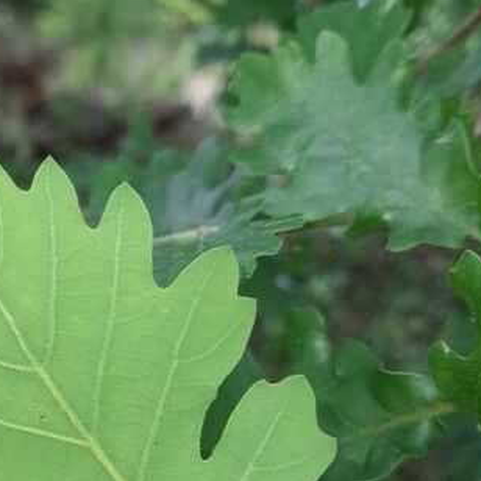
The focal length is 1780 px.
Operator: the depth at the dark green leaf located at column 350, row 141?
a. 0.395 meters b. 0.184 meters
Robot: a
